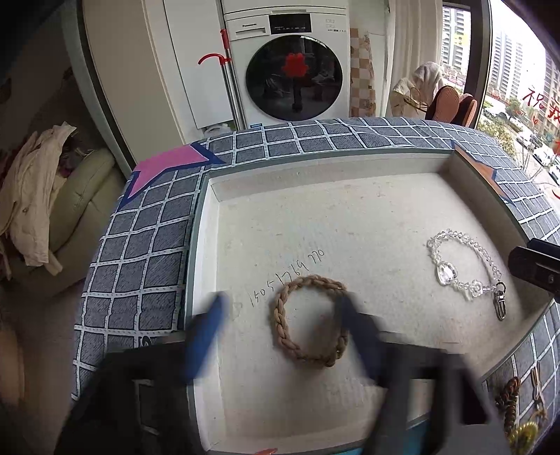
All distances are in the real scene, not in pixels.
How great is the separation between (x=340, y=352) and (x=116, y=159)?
1.102 metres

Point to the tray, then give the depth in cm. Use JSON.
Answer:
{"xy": [350, 217], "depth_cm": 17.7}

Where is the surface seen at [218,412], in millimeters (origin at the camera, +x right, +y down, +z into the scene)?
(-37, 101, 92)

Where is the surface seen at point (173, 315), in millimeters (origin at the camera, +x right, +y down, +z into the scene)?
(-82, 57, 141)

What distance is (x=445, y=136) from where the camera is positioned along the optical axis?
0.274 metres

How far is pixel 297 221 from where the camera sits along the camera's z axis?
0.595 ft

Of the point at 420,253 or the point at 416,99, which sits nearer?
the point at 420,253

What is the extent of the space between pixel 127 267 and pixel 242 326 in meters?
0.141

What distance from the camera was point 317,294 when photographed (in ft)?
0.455

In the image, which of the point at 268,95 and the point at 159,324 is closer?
the point at 159,324

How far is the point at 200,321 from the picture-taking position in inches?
3.27

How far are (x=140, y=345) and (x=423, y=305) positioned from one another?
8.46 inches

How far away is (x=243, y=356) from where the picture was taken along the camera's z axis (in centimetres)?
12.0

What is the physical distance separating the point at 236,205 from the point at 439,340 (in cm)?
20.6

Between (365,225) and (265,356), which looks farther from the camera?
(365,225)

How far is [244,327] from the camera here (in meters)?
0.132

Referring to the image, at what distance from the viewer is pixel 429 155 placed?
190mm

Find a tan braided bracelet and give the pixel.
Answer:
(310, 320)

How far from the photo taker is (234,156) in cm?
26.7
